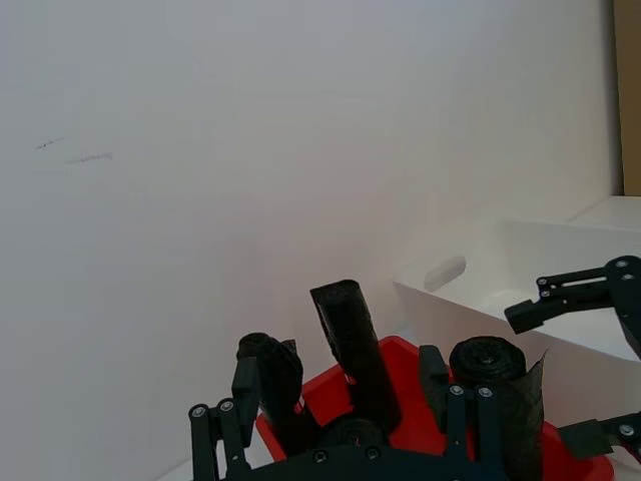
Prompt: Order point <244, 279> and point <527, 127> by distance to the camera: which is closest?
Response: point <244, 279>

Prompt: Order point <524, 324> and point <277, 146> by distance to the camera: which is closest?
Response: point <524, 324>

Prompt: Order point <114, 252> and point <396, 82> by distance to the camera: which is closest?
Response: point <114, 252>

